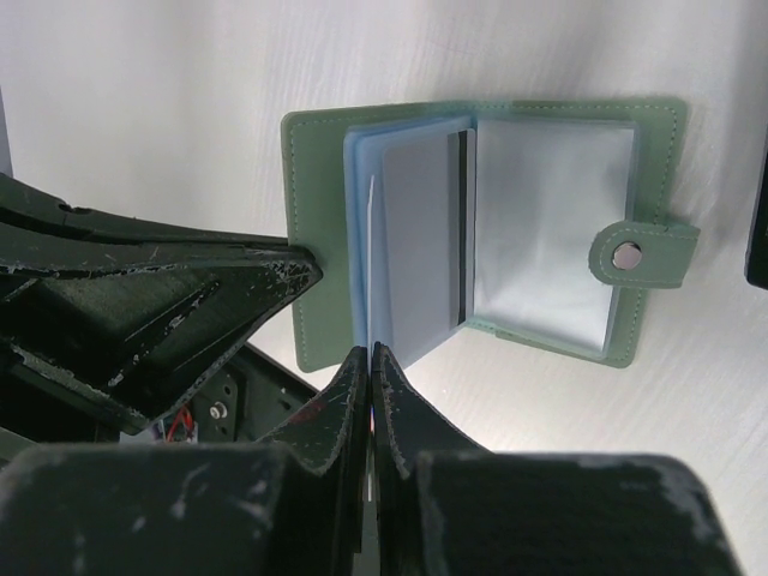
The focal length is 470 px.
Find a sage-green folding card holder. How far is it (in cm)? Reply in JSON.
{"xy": [641, 252], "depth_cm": 16.4}
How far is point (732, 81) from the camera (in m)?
0.149
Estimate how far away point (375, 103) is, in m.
0.223
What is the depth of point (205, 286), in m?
0.154
